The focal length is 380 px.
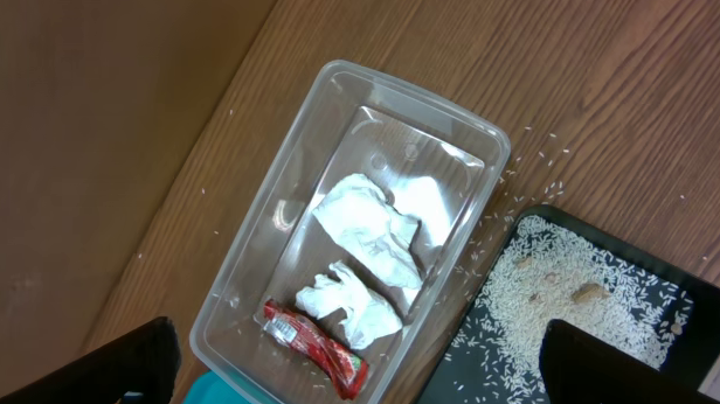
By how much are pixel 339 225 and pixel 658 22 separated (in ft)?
1.232

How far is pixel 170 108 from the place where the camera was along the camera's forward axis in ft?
1.430

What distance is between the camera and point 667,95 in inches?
14.27

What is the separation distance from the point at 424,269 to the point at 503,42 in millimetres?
258

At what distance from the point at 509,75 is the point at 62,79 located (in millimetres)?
423

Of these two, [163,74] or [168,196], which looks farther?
[168,196]

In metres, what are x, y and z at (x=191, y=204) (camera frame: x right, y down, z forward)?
(-0.222, 0.004, 0.496)

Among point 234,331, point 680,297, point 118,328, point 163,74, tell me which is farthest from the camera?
point 118,328

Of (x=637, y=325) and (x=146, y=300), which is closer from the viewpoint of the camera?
(x=637, y=325)

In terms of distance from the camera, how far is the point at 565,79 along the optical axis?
38.7 centimetres

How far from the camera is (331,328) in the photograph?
42.9cm

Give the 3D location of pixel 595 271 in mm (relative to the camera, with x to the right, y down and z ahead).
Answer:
(227, 67, 365)

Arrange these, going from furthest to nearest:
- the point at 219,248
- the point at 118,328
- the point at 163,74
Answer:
the point at 118,328, the point at 219,248, the point at 163,74

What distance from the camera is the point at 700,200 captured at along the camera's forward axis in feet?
1.149

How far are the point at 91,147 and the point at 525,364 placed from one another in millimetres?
486

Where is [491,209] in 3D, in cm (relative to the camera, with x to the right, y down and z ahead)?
(13.8, 0.8, 39.7)

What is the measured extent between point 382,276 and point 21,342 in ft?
1.408

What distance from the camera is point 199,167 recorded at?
0.496 metres

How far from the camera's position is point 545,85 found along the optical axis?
1.283 feet

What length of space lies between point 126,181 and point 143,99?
103 mm

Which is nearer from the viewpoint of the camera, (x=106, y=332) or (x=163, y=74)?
(x=163, y=74)

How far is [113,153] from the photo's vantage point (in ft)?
1.323

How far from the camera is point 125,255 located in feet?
1.650
